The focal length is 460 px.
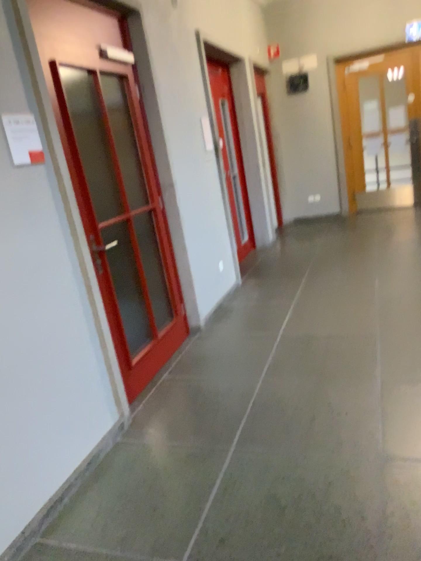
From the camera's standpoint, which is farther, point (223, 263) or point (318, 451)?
point (223, 263)

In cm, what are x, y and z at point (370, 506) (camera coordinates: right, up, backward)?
(61, -88, -176)

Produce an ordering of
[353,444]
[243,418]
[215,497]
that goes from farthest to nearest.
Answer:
[243,418] → [353,444] → [215,497]

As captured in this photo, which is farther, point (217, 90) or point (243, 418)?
point (217, 90)

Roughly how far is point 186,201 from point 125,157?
2.34 feet

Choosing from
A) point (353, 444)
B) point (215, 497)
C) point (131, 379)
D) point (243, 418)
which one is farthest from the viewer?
point (131, 379)

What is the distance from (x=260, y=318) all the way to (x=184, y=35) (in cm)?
251

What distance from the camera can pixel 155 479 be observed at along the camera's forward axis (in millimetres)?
2105

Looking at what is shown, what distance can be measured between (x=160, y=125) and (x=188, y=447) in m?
2.23

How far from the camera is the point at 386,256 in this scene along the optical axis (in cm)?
462

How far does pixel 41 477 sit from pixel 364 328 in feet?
7.22

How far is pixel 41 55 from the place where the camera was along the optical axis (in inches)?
85.0

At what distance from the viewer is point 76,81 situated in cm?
258

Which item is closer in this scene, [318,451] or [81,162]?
[318,451]

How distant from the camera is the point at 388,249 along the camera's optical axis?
4.82 m

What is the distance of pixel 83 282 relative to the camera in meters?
2.38

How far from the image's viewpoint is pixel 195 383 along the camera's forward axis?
9.50 feet

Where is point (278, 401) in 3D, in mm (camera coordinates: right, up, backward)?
(378, -694, -2541)

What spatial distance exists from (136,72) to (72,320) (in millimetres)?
1852

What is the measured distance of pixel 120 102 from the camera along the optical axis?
3.17 meters

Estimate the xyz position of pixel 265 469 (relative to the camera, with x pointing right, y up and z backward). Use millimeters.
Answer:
(248, -864, -2057)

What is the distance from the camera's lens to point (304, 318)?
11.6ft

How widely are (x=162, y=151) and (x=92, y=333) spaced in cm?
156
